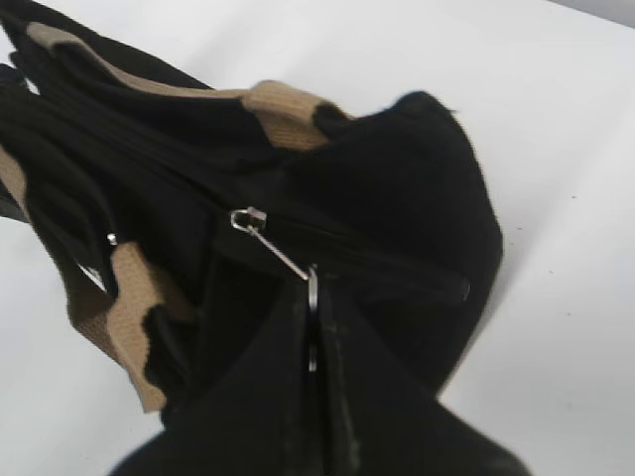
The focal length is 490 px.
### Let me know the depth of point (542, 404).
250 millimeters

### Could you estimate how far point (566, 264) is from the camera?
270 millimeters

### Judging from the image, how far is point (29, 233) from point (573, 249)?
430 millimeters

